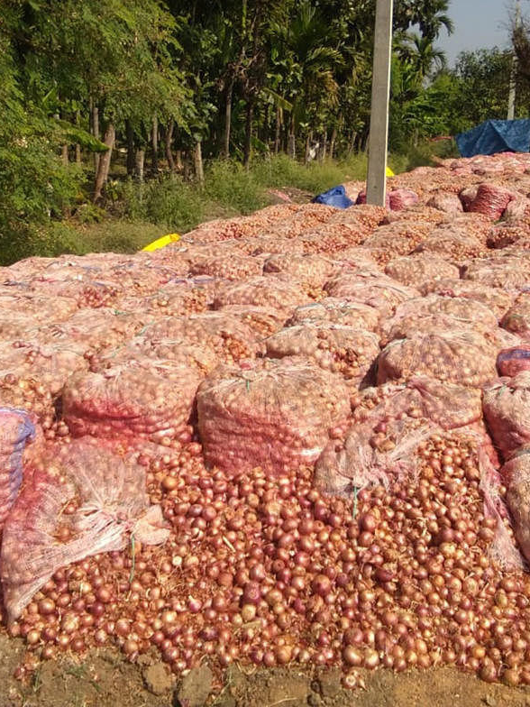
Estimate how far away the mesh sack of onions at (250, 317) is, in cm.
333.0
